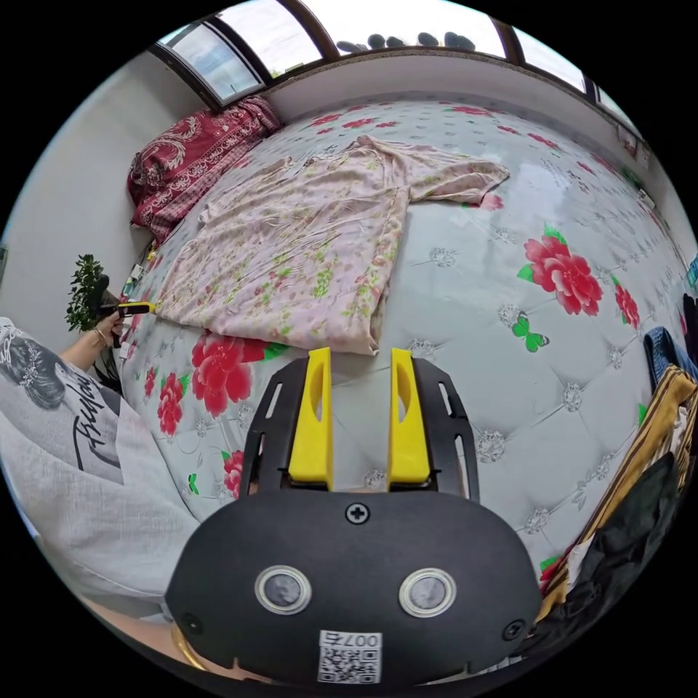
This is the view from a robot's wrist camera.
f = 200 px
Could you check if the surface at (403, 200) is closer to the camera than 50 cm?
Yes.
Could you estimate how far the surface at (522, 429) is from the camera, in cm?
About 14.8 cm.
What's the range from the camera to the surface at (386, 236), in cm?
About 23.9 cm.
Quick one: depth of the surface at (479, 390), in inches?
About 6.8 in.
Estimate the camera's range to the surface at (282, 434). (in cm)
About 7.2 cm.
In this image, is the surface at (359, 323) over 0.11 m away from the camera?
Yes.
